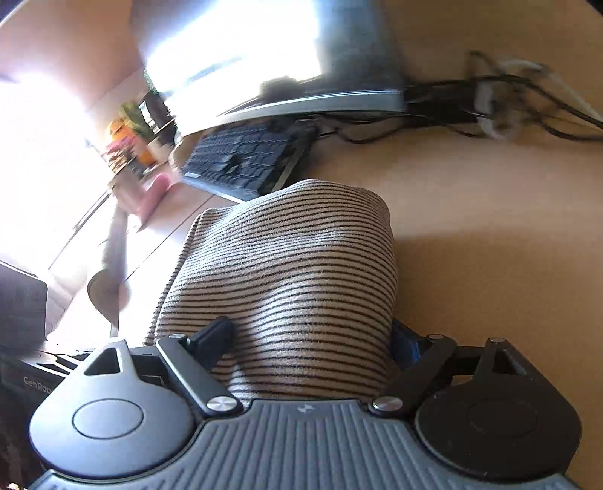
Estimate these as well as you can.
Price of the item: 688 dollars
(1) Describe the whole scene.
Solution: A dark gripper is at the bottom of the view, with a bunched piece of light cloth with dark stripes between its fingers. Behind it on a tan desk are a black keyboard, a screen reflecting bright light and a tangle of cables. Bright light comes in from the left, where some colorful items and a plant sit.
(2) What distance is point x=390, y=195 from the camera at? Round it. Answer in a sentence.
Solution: The depth is 0.25 metres.
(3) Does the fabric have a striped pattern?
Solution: Yes, it does.
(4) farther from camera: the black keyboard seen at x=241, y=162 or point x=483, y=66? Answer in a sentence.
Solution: The black keyboard seen at x=241, y=162 is further away.
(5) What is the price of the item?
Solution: 688 dollars
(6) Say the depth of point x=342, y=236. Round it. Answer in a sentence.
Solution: I'd estimate 0.14 metres.
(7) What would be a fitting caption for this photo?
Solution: A gripper closes around a bundle of striped fabric on a desk.
